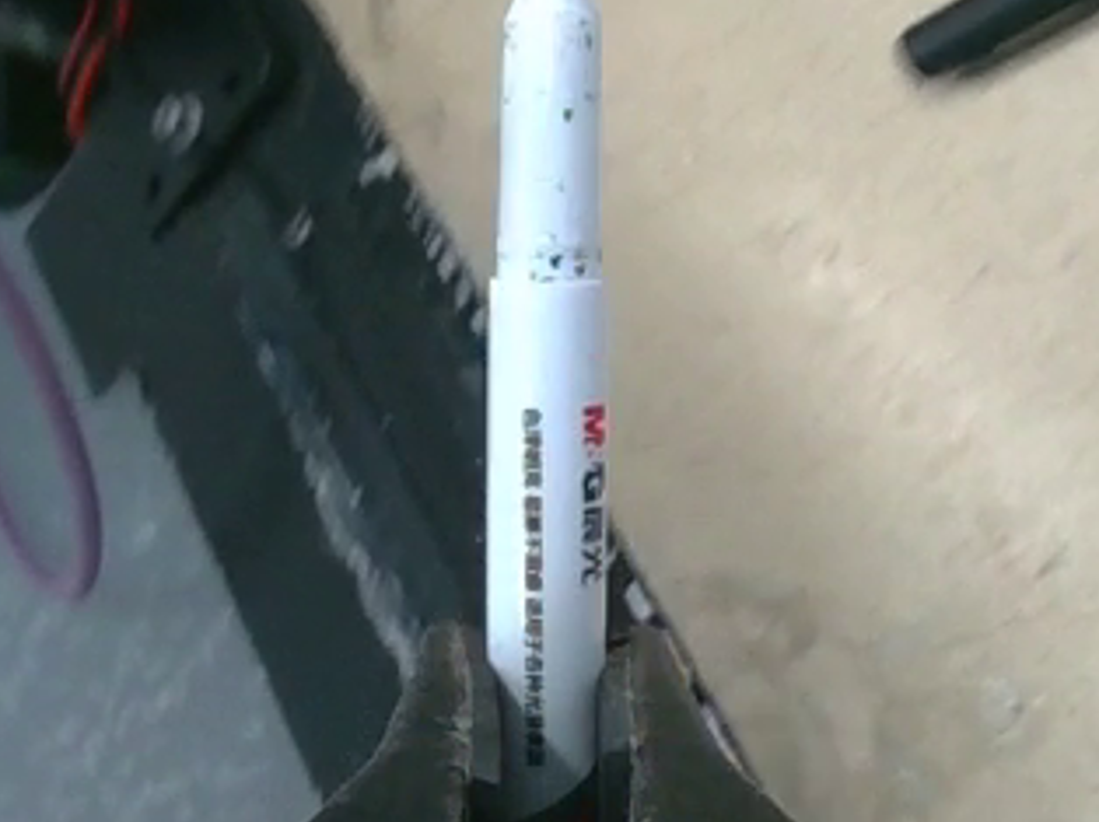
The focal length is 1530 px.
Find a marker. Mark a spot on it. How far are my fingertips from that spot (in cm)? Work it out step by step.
Where the fingertips would meet: at (555, 762), depth ≈ 14.8 cm
Marker: at (551, 299), depth ≈ 12.3 cm
Ahead = object depth - fingertip depth = 12.3 - 14.8 = -2.5 cm
Right of the fingertips ≈ 0.0 cm
Down from the fingertips ≈ -4.2 cm
Straight-line distance = √(ahead² + right² + down²) = √((-2.5)² + 0.0² + (-4.2)²) = 4.9 cm
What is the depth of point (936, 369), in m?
0.287
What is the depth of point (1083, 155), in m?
0.269
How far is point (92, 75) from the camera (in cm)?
43.7
